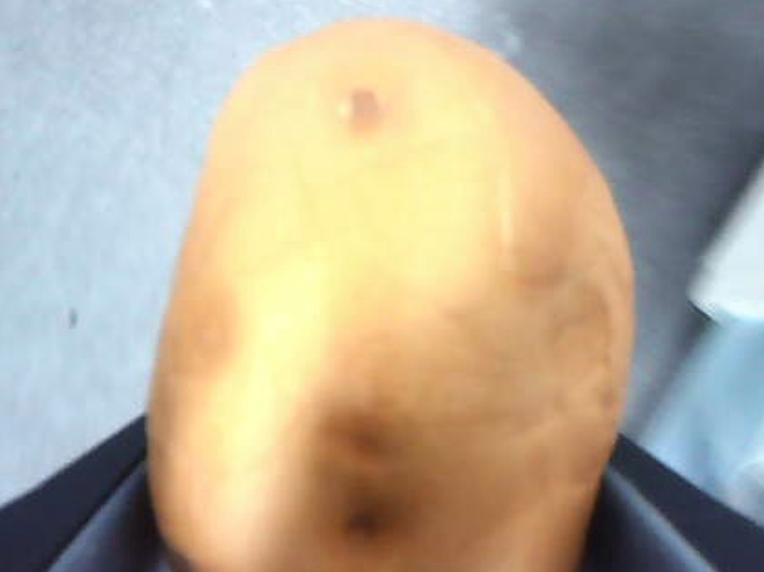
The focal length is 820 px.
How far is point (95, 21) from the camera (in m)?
0.262
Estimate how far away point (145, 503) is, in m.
0.110
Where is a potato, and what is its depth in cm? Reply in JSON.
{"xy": [386, 402], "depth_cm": 8.0}
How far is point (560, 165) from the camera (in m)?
0.090
